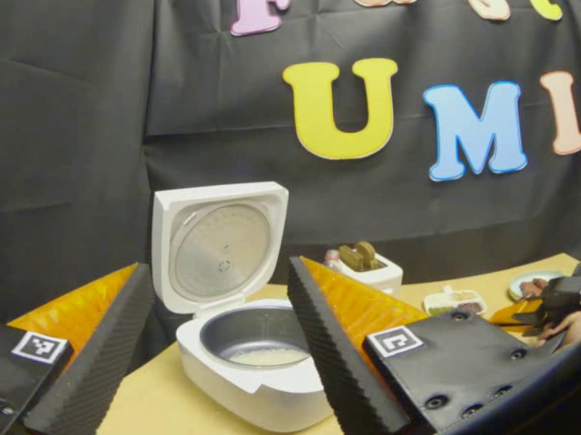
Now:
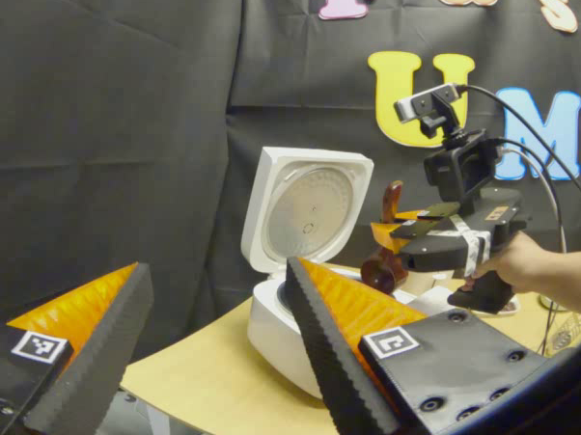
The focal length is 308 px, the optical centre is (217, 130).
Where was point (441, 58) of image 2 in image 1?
[361, 64]
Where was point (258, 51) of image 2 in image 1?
[171, 76]
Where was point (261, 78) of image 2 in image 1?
[175, 104]
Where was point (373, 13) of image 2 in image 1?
[286, 24]
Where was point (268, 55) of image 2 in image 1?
[181, 79]
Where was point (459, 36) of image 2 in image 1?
[380, 38]
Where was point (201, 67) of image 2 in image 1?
[110, 98]
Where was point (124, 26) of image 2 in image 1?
[21, 64]
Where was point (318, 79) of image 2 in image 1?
[233, 99]
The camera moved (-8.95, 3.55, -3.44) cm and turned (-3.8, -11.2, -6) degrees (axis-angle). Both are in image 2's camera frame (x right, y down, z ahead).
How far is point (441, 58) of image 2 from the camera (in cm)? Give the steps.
Match in image 1: (361, 64)
Lens distortion: too large to triangulate
Depth by eye ≈ 77.9 cm
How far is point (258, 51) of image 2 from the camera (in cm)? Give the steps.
Match in image 1: (171, 76)
Lens distortion: too large to triangulate
Depth by eye ≈ 120.0 cm
